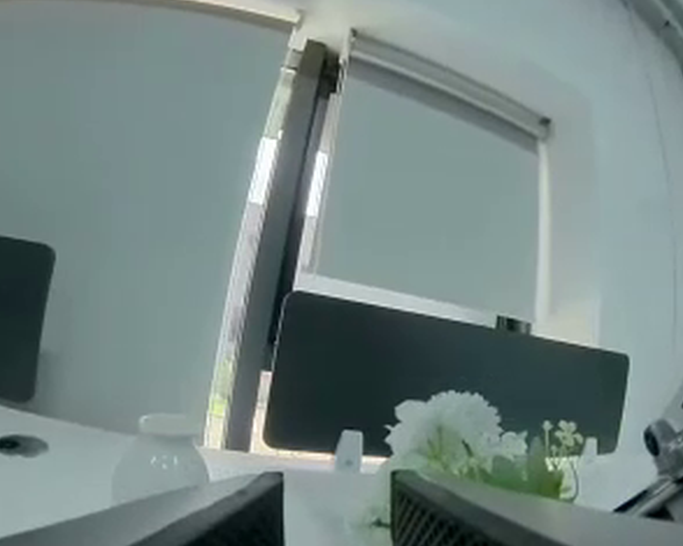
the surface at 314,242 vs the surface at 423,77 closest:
The surface at 314,242
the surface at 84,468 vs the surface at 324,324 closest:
The surface at 84,468
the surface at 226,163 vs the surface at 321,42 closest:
The surface at 226,163
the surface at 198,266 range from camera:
64.6 cm
